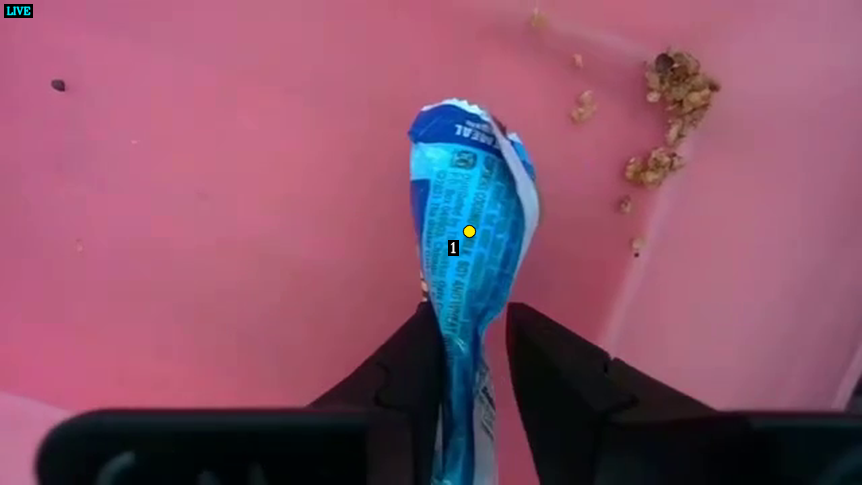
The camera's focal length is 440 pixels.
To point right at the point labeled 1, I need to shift 3mm left and 27mm up.
